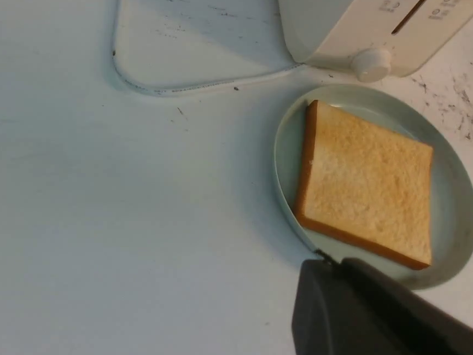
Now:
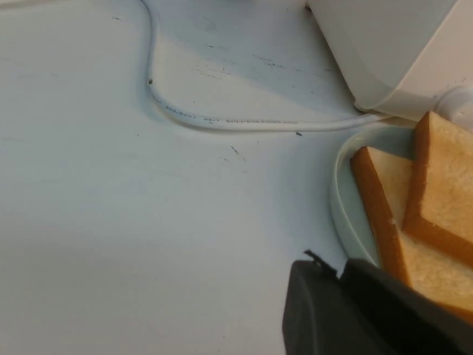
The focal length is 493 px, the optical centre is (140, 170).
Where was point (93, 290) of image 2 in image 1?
[69, 236]
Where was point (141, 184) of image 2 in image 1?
[104, 151]
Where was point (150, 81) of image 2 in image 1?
[113, 52]
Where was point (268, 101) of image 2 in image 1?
[215, 58]
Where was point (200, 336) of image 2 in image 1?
[138, 262]
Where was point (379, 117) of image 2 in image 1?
[310, 66]
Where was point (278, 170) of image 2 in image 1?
[212, 127]
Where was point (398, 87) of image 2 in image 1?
[317, 51]
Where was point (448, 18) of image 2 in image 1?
[355, 3]
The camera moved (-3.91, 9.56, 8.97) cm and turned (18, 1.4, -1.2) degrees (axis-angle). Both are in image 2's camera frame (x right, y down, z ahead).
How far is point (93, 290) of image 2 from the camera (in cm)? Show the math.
Match in image 1: (69, 236)
Lens distortion: small
With the camera's turn undone = (69, 236) rotated by (-18, -1.4, 1.2) degrees = (46, 405)
Shift in y = 405 − 290 = 115 px
Pixels from centre = 405 − 170 = 235 px
Depth = (focal length × move down − pixels from centre × move ahead) / shift = (493 × 9.56 − 235 × 8.97) / 115 = (4713.08 − 2107.95) / 115 = 2605.13 / 115 = 22.7 cm
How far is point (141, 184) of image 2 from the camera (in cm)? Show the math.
Match in image 1: (104, 151)
Lens distortion: small
With the camera's turn undone = (104, 151) rotated by (-18, -1.4, 1.2) degrees = (89, 309)
Shift in y = 309 − 184 = 125 px
Pixels from centre = 309 − 170 = 139 px
Depth = (focal length × move down − pixels from centre × move ahead) / shift = (493 × 9.56 − 139 × 8.97) / 125 = (4713.08 − 1246.83) / 125 = 3466.25 / 125 = 27.7 cm
